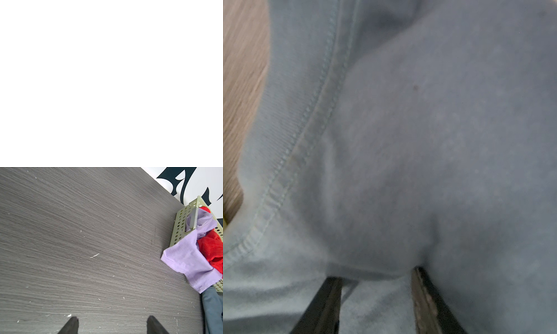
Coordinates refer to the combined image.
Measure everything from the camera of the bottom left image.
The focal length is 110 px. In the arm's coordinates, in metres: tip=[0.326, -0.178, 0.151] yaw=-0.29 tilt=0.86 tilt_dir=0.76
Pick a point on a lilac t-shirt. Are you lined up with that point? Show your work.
Lilac t-shirt: at (188, 261)
Spot straight below the gripper: (72, 306)
Error right in the picture ≈ 0.319 m
Error up in the picture ≈ 0.102 m
Picture right, in the arm's axes = (cos(yaw), sin(yaw)) = (cos(-0.29), sin(-0.29)) = (0.958, -0.286)
Picture up, in the arm's axes = (-sin(yaw), cos(yaw)) = (0.286, 0.958)
Move = error right * picture right + error up * picture up = 0.319 * (0.958, -0.286) + 0.102 * (0.286, 0.958) = (0.335, 0.006) m
Goal = tip + move = (0.326, -0.178) + (0.335, 0.006) = (0.661, -0.172) m
Distance to move = sqrt(0.335^2 + 0.006^2) = 0.335 m
Lined up (within 0.02 m)? 0.335 >= 0.02, so no
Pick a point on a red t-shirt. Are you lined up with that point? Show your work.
Red t-shirt: at (216, 252)
Spot straight below the gripper: (72, 306)
Error right in the picture ≈ 0.344 m
Error up in the picture ≈ 0.115 m
Picture right, in the arm's axes = (cos(yaw), sin(yaw)) = (cos(-0.29), sin(-0.29)) = (0.958, -0.286)
Picture up, in the arm's axes = (-sin(yaw), cos(yaw)) = (0.286, 0.958)
Move = error right * picture right + error up * picture up = 0.344 * (0.958, -0.286) + 0.115 * (0.286, 0.958) = (0.362, 0.012) m
Goal = tip + move = (0.326, -0.178) + (0.362, 0.012) = (0.688, -0.166) m
Distance to move = sqrt(0.362^2 + 0.012^2) = 0.362 m
Lined up (within 0.02 m)? 0.362 >= 0.02, so no
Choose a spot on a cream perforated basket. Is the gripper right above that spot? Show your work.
Cream perforated basket: at (181, 220)
Spot straight below the gripper: (72, 306)
Error right in the picture ≈ 0.346 m
Error up in the picture ≈ 0.245 m
Picture right, in the arm's axes = (cos(yaw), sin(yaw)) = (cos(-0.29), sin(-0.29)) = (0.958, -0.286)
Picture up, in the arm's axes = (-sin(yaw), cos(yaw)) = (0.286, 0.958)
Move = error right * picture right + error up * picture up = 0.346 * (0.958, -0.286) + 0.245 * (0.286, 0.958) = (0.402, 0.136) m
Goal = tip + move = (0.326, -0.178) + (0.402, 0.136) = (0.728, -0.042) m
Distance to move = sqrt(0.402^2 + 0.136^2) = 0.424 m
Lined up (within 0.02 m)? 0.424 >= 0.02, so no
